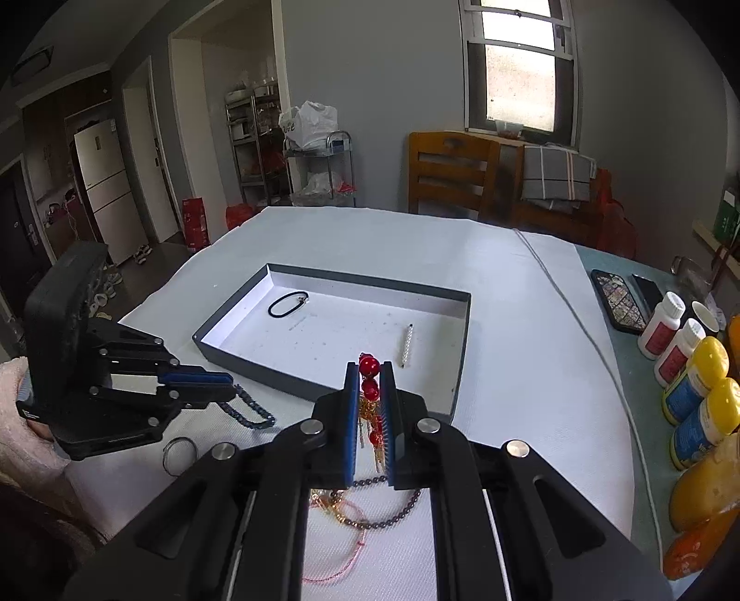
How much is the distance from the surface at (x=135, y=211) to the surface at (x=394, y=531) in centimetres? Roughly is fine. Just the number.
375
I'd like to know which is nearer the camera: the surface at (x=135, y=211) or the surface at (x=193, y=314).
surface at (x=193, y=314)
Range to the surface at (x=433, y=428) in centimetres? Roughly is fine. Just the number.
7
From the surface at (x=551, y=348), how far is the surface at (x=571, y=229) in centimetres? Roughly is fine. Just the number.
90
